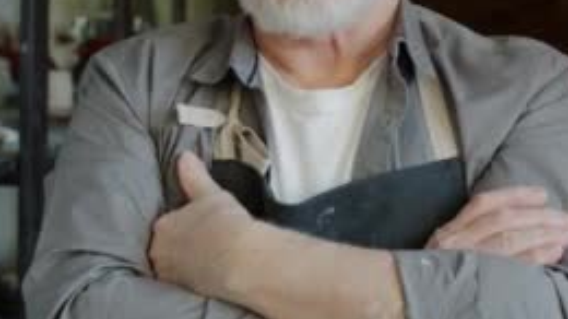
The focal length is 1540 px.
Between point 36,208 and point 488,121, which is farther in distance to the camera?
point 36,208

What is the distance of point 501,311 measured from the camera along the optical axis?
1.55 m

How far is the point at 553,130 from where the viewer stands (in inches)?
68.3

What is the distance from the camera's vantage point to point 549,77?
1769 mm

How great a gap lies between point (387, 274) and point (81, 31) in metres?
2.26

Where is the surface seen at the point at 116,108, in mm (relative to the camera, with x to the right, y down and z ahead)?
(-195, -60, 1785)

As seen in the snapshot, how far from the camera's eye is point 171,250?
1.63 m

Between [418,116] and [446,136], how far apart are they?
39 mm

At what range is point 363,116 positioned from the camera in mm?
1810

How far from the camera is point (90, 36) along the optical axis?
12.1 ft

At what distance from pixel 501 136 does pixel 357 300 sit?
0.31 metres

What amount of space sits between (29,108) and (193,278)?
116 centimetres

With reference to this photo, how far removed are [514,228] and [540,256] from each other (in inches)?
1.6

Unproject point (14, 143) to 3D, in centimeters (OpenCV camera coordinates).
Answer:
(-49, -3, 277)

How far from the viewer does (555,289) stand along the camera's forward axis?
159 centimetres

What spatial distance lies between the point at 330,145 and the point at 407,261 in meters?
0.29

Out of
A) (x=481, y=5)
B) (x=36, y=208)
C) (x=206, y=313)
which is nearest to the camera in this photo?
(x=206, y=313)

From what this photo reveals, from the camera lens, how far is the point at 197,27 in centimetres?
189

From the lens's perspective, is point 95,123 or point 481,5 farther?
point 481,5

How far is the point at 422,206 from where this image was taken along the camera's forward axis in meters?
1.70

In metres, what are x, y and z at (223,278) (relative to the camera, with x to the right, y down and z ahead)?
(-0.06, 0.12, 1.56)

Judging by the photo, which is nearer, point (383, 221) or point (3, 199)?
point (383, 221)

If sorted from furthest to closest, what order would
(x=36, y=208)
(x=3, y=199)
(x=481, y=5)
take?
(x=481, y=5), (x=3, y=199), (x=36, y=208)
